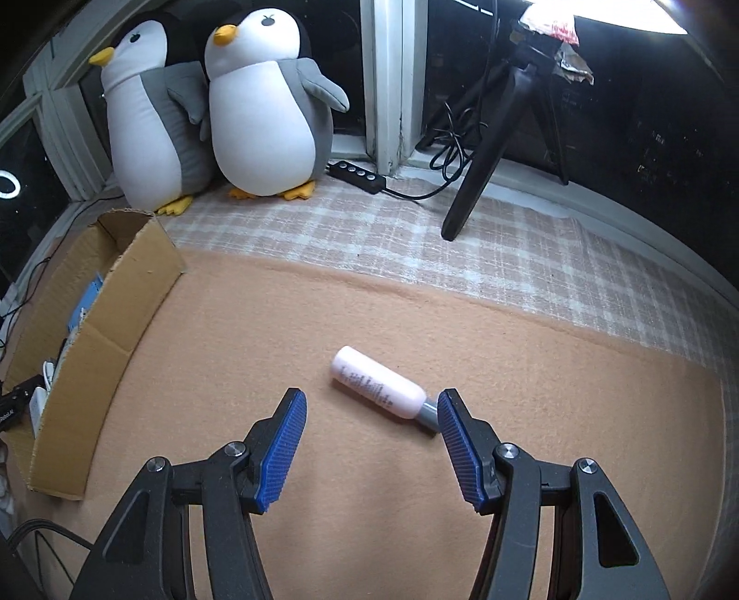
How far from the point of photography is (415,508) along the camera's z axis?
129 millimetres

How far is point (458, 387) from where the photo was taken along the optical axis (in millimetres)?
164

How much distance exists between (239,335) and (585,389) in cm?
25.0

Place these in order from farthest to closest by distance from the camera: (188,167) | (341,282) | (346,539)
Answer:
1. (188,167)
2. (341,282)
3. (346,539)

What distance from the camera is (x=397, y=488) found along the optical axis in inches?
5.33

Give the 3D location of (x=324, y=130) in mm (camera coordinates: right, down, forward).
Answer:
(-44, -180, 225)

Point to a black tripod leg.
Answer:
[481, 166]

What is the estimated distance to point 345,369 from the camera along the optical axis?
0.501 ft

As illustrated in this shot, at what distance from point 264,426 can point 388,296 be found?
13.2cm

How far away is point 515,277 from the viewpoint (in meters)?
0.21

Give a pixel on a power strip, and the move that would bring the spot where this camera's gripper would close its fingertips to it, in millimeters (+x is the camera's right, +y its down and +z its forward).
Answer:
(358, 173), offset (-14, -191, 144)

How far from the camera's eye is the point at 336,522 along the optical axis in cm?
12.6

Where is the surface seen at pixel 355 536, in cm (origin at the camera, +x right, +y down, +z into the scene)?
(-0.8, 11.6, 12.1)

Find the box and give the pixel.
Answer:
(106, 323)

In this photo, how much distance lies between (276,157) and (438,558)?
0.32 m

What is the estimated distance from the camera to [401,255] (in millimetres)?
221

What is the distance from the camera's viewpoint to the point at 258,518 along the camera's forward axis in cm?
12.5

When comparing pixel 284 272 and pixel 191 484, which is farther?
pixel 284 272

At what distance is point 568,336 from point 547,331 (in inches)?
0.80

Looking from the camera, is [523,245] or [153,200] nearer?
[523,245]

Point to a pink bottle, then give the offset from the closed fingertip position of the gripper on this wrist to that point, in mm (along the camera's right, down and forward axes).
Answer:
(377, 388), offset (2, -1, 18)
